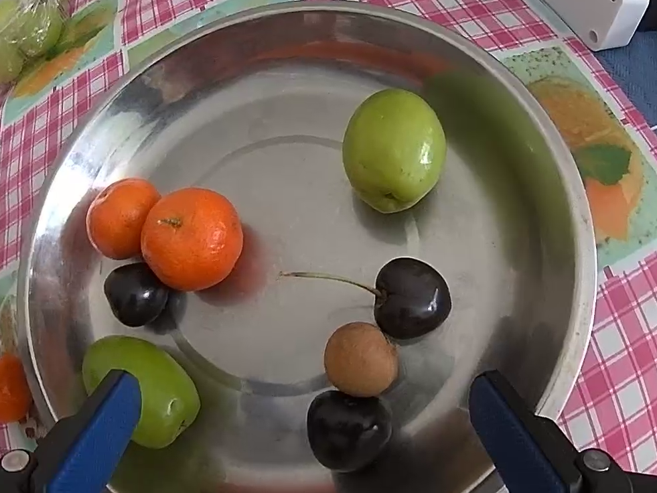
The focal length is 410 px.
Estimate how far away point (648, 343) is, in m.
0.12
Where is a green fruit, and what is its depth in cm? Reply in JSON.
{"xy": [168, 392], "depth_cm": 13.3}
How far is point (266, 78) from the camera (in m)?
0.19
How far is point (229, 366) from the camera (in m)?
0.16
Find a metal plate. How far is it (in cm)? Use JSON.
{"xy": [242, 111], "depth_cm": 19.2}
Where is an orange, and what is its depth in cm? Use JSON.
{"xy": [190, 238], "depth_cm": 14.3}
